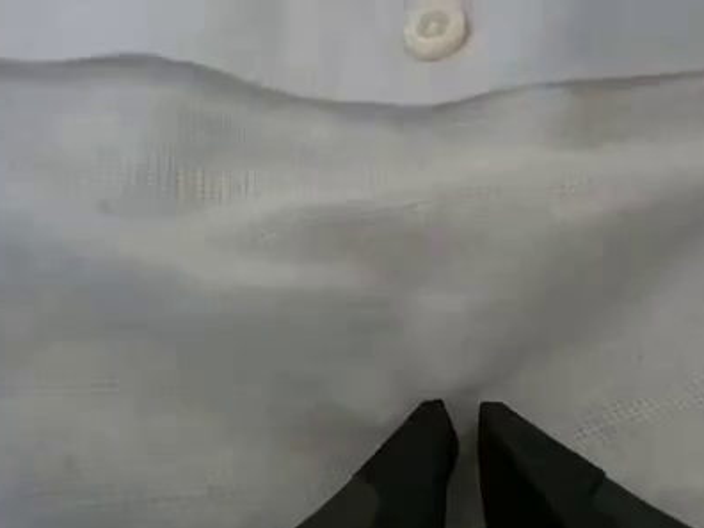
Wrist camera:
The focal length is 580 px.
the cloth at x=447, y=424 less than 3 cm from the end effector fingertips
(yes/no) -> yes
